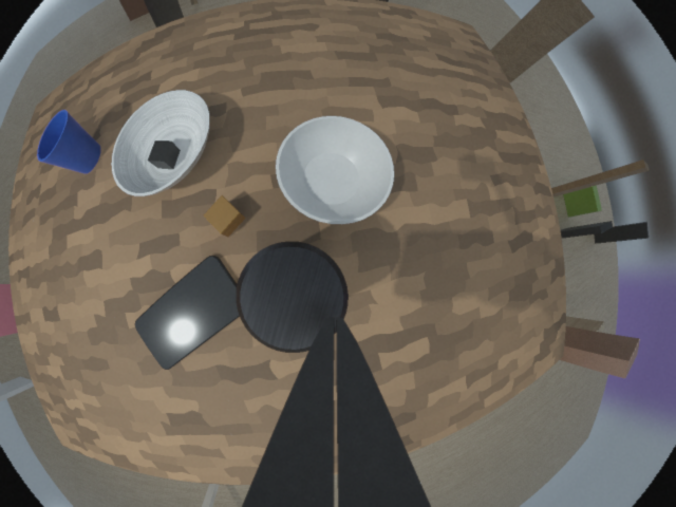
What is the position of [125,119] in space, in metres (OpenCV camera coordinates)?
(-0.322, -0.202, 0.223)

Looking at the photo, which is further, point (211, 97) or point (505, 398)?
point (505, 398)

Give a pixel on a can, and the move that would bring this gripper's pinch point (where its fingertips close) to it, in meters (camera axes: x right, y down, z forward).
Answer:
(289,295), offset (-0.028, -0.010, 0.022)

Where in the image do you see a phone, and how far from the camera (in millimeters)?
[189,313], 226 millimeters

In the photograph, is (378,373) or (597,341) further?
(597,341)

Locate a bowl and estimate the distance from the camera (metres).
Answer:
(335, 170), 0.265 metres

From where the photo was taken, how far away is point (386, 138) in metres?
0.28

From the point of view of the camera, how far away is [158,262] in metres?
0.23

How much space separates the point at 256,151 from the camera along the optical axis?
0.838 ft

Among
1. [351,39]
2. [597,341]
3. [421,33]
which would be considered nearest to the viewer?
[351,39]

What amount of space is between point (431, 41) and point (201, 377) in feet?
2.18

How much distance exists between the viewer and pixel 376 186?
25.4cm

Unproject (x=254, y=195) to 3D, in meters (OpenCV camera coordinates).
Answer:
(-0.094, -0.064, 0.253)

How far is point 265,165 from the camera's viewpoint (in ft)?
0.84

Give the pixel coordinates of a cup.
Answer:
[88, 153]

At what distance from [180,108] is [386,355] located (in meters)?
0.40

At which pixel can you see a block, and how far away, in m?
(224,217), 0.219 m

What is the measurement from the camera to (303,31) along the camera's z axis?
27.5 centimetres

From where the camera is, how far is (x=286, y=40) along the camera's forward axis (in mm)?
269

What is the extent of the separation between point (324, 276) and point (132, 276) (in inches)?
10.08

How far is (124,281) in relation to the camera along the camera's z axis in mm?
219

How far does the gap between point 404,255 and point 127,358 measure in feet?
1.27
